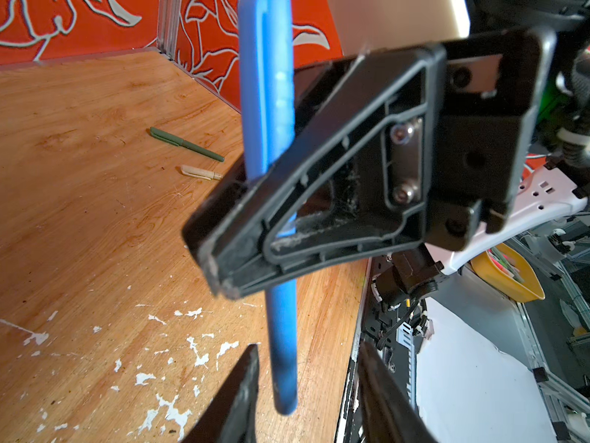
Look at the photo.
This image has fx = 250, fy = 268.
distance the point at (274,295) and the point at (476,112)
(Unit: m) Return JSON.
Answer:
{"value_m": 0.086}
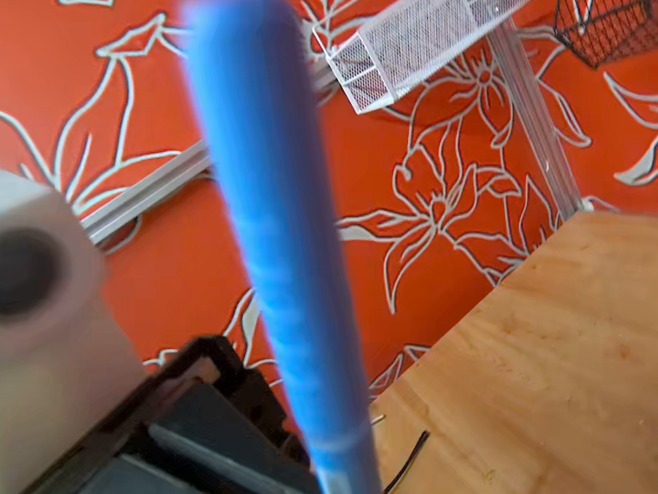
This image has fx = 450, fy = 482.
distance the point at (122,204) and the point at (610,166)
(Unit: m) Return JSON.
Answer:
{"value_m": 0.732}
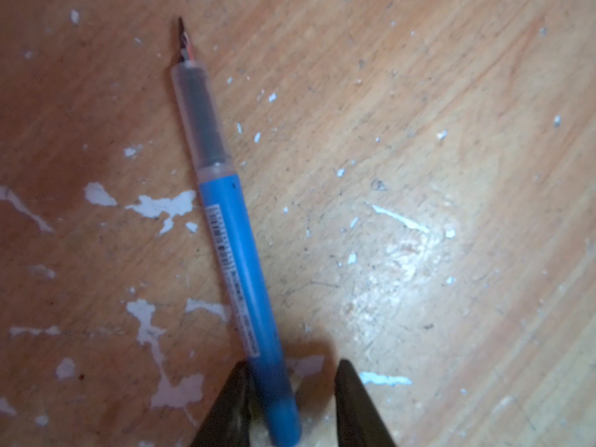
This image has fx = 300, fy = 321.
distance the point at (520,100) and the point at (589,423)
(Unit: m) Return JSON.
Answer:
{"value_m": 0.113}
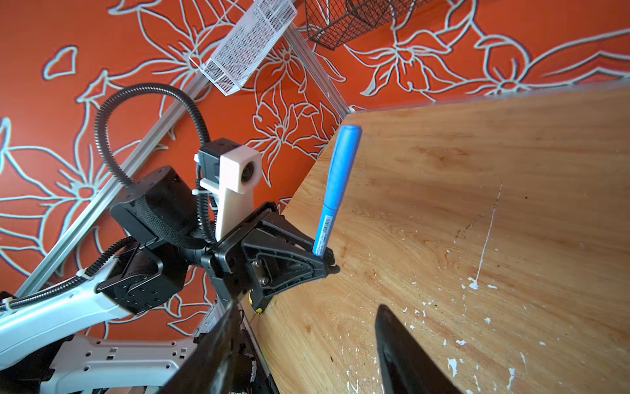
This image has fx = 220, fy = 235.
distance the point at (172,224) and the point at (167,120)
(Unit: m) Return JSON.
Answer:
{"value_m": 0.457}
